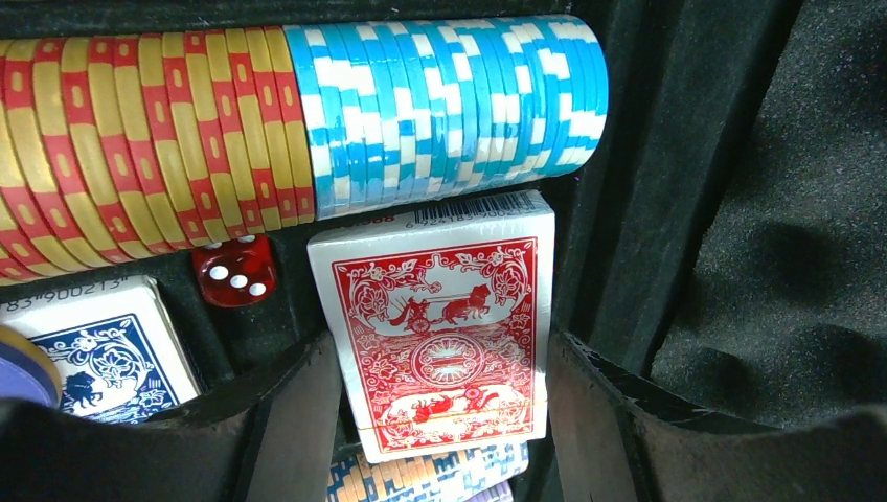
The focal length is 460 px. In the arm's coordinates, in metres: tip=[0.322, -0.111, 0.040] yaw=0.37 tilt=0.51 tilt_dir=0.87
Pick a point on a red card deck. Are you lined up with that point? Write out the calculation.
Red card deck: at (439, 314)
Where the gripper would land: (446, 337)
Gap right in the picture ≈ -0.007 m
Gap up in the picture ≈ 0.020 m
Picture right, in the arm's axes = (cos(yaw), sin(yaw)) = (cos(0.37), sin(0.37)) = (0.932, 0.362)
Picture up, in the arm's axes = (-sin(yaw), cos(yaw)) = (-0.362, 0.932)
Move = gap right × picture right + gap up × picture up = -0.007 × (0.932, 0.362) + 0.020 × (-0.362, 0.932) = (-0.014, 0.016) m
Goal = tip + move = (0.322, -0.111) + (-0.014, 0.016) = (0.308, -0.095) m
Length of the move = √((-0.014)² + 0.016²) = 0.021 m
Lined up (within 0.02 m)? 0.021 ≥ 0.02, so no
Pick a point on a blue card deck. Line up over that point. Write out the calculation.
Blue card deck: at (105, 350)
Where the gripper would land: (446, 337)
Gap right in the picture ≈ -0.086 m
Gap up in the picture ≈ 0.028 m (measured parallel to the ground, though from here the point appears below the landing spot)
Picture right, in the arm's axes = (cos(yaw), sin(yaw)) = (cos(0.37), sin(0.37)) = (0.932, 0.362)
Picture up, in the arm's axes = (-sin(yaw), cos(yaw)) = (-0.362, 0.932)
Move = gap right × picture right + gap up × picture up = -0.086 × (0.932, 0.362) + 0.028 × (-0.362, 0.932) = (-0.090, -0.005) m
Goal = tip + move = (0.322, -0.111) + (-0.090, -0.005) = (0.232, -0.116) m
Length of the move = √((-0.090)² + (-0.005)²) = 0.090 m
Lined up before moving (within 0.02 m)? 0.090 ≥ 0.02, so no
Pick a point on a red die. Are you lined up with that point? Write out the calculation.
Red die: at (235, 270)
Where the gripper would land: (446, 337)
Gap right in the picture ≈ -0.054 m
Gap up in the picture ≈ 0.039 m
Picture right, in the arm's axes = (cos(yaw), sin(yaw)) = (cos(0.37), sin(0.37)) = (0.932, 0.362)
Picture up, in the arm's axes = (-sin(yaw), cos(yaw)) = (-0.362, 0.932)
Move = gap right × picture right + gap up × picture up = -0.054 × (0.932, 0.362) + 0.039 × (-0.362, 0.932) = (-0.064, 0.017) m
Goal = tip + move = (0.322, -0.111) + (-0.064, 0.017) = (0.258, -0.094) m
Length of the move = √((-0.064)² + 0.017²) = 0.066 m
Lined up (within 0.02 m)? 0.066 ≥ 0.02, so no
